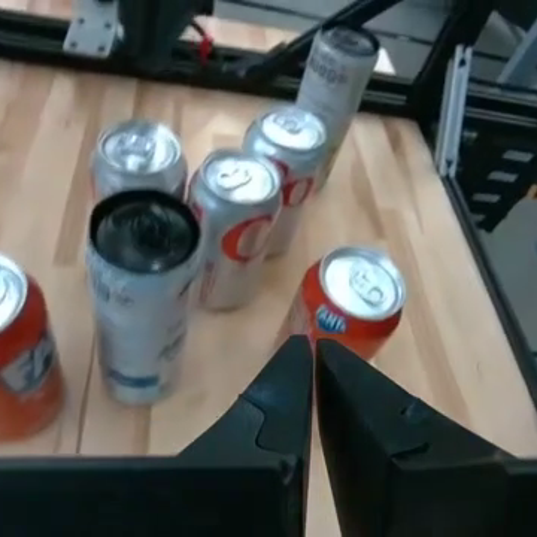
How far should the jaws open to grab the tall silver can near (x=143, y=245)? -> 1.9 inches.
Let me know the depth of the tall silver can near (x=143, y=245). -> 9.0 inches.
